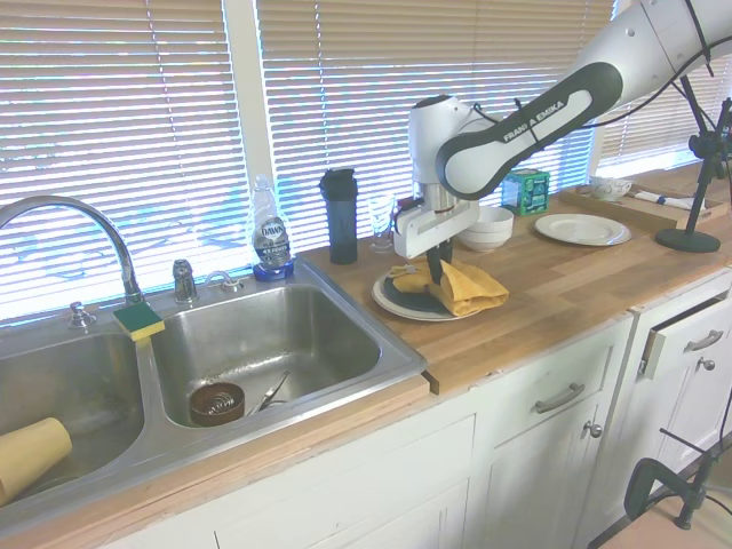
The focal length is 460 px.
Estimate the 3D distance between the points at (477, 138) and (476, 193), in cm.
7.7
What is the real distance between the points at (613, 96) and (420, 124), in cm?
27.8
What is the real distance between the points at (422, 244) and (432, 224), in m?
0.040
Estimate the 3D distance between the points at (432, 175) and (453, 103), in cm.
11.7
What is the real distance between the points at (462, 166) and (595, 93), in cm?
18.1
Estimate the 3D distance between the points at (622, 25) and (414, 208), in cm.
38.3
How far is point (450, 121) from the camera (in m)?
0.724
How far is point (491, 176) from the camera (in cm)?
64.1
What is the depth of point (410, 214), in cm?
79.5
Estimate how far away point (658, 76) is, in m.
0.558
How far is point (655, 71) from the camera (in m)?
0.553
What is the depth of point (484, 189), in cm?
65.4
